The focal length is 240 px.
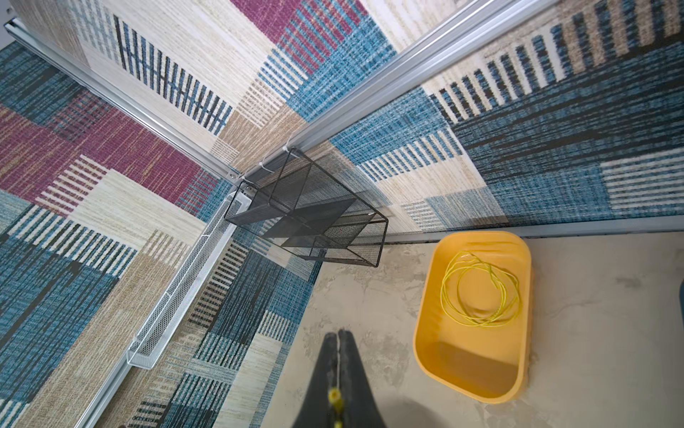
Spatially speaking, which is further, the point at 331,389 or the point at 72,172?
the point at 72,172

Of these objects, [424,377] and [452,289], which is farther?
[452,289]

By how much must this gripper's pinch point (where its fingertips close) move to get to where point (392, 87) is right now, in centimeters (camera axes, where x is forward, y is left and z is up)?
(19.7, -6.7, 19.0)

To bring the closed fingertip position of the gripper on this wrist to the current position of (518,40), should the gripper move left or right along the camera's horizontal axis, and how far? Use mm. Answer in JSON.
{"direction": "right", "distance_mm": 194}

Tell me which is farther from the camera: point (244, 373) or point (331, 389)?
point (244, 373)

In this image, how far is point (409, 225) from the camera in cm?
65.1

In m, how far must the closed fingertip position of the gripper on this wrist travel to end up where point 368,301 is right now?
0.579

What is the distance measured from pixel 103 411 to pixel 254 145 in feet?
2.178

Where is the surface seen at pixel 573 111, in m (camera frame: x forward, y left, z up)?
(0.294, -0.288, 0.114)

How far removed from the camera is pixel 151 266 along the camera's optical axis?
0.647 meters

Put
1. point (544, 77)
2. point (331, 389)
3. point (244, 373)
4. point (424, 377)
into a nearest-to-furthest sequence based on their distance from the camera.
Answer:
point (331, 389)
point (544, 77)
point (424, 377)
point (244, 373)

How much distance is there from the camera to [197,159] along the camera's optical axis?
28.95 inches

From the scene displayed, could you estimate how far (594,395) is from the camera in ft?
0.982

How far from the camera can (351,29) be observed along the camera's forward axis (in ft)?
0.984

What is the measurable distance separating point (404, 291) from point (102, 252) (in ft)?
2.436

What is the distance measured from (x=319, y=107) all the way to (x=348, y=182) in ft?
0.691

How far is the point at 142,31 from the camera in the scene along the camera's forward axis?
0.412 m

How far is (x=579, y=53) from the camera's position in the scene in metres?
0.247

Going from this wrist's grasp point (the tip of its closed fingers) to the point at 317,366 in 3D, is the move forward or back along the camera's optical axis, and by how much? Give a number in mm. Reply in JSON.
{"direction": "back", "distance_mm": 20}

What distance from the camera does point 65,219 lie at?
557 mm

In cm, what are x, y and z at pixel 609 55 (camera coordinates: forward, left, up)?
(24.1, -27.1, 14.6)

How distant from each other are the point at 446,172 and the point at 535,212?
17.6 centimetres

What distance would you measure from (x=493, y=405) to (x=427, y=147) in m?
0.390

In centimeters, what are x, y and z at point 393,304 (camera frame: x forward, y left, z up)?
(58.0, -13.3, -21.0)

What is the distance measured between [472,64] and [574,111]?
0.443ft

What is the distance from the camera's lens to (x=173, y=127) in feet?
2.230

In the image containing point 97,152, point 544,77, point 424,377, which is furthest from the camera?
point 97,152
